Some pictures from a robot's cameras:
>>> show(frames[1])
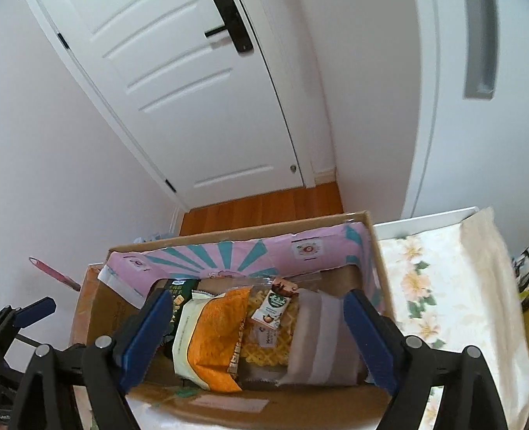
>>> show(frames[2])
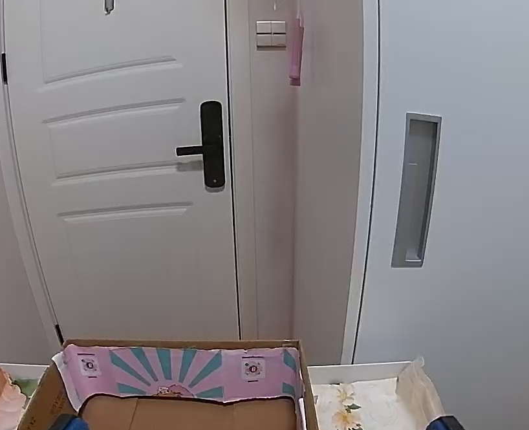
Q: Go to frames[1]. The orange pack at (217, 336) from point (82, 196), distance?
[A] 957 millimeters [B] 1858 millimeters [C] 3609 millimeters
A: A
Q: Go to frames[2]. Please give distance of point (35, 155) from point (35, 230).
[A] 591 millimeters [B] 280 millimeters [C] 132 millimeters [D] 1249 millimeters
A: B
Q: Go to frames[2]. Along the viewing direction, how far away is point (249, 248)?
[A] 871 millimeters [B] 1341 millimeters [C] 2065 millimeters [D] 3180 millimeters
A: B
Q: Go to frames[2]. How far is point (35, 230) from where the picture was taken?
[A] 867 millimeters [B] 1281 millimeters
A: B
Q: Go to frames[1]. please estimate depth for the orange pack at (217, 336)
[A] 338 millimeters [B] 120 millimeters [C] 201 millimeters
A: C
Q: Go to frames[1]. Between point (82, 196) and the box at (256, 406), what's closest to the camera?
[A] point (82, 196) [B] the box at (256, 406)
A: B
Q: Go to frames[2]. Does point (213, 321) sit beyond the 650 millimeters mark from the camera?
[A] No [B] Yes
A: B
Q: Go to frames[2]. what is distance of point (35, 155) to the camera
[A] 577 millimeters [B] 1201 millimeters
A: B
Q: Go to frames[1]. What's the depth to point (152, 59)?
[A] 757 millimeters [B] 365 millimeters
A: A
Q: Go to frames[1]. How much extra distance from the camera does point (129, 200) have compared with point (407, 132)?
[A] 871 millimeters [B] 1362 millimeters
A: A
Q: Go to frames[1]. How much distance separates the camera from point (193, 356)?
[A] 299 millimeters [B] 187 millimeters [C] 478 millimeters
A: B
